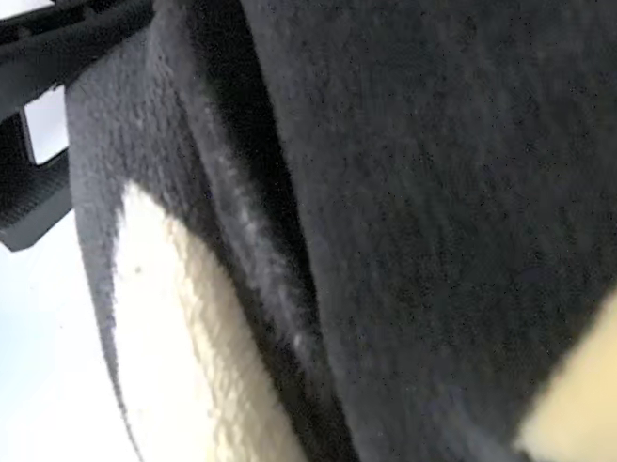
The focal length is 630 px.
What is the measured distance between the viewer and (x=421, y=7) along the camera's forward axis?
65 mm

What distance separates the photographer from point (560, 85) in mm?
56

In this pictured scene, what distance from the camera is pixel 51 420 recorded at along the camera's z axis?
334 millimetres

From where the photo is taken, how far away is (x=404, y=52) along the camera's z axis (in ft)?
0.219

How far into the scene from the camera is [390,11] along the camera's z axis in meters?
0.067

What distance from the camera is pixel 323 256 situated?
81mm

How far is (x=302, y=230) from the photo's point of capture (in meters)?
0.086
